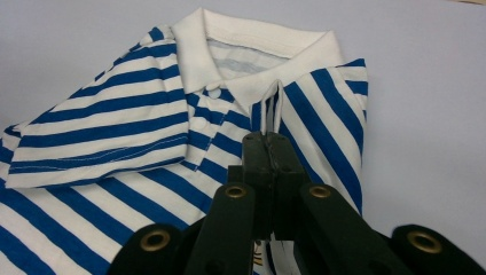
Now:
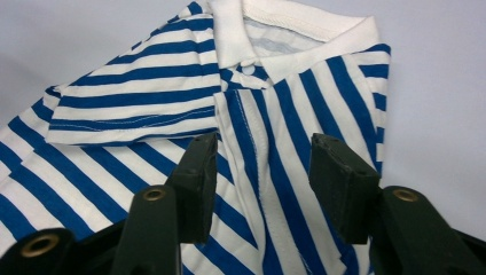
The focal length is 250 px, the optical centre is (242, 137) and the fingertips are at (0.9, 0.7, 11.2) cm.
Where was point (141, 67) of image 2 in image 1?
[105, 98]
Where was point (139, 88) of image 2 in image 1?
[104, 121]
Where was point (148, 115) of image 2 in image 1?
[115, 148]
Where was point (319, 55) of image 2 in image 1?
[283, 73]
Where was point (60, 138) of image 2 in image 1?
[21, 181]
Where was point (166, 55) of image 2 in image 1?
[130, 85]
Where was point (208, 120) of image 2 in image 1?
[175, 150]
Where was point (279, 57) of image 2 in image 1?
[243, 78]
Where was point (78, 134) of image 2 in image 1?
[41, 175]
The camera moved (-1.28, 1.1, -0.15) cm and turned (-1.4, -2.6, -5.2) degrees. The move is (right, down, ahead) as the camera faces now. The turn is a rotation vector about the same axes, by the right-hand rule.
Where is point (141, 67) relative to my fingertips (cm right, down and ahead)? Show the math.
Same point in image 1: (105, 98)
Lens distortion: small
Without the rotation = (105, 98) rotated by (1.4, 2.6, 5.2) degrees = (123, 81)
Parallax in x = 123 - 141 = -18 px
Pixels from centre = 123 - 242 = -119 px
Depth = (focal length * move right - pixels from centre * move ahead) / parallax = (250 * (-1.28) - (-119) * (-0.15)) / (-18) = (-320 - 17.85) / (-18) = -337.85 / (-18) = 18.8 cm
Right of the camera = (x - centre x) * depth / focal length = (141 - 242) * 18.8 / 250 = -7.6 cm
Down from the camera = (y - centre y) * depth / focal length = (67 - 137) * 18.8 / 250 = -5.3 cm
Offset = (right, down, depth) - fingertips = (-7.6, -5.3, 18.8) - (0.9, 0.7, 11.2) = (-8.5, -6.0, 7.6) cm
If I closed now, would that point be between the fingertips? no
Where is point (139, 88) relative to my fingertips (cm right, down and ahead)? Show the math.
Same point in image 1: (104, 121)
Lens distortion: small
Without the rotation = (104, 121) rotated by (1.4, 2.6, 5.2) degrees = (120, 104)
Parallax in x = 120 - 139 = -19 px
Pixels from centre = 120 - 242 = -122 px
Depth = (focal length * move right - pixels from centre * move ahead) / parallax = (250 * (-1.28) - (-122) * (-0.15)) / (-19) = (-320 - 18.3) / (-19) = -338.3 / (-19) = 17.8 cm
Right of the camera = (x - centre x) * depth / focal length = (139 - 242) * 17.8 / 250 = -7.3 cm
Down from the camera = (y - centre y) * depth / focal length = (88 - 137) * 17.8 / 250 = -3.5 cm
Offset = (right, down, depth) - fingertips = (-7.3, -3.5, 17.8) - (0.9, 0.7, 11.2) = (-8.2, -4.2, 6.6) cm
If I closed now, would that point be between the fingertips? no
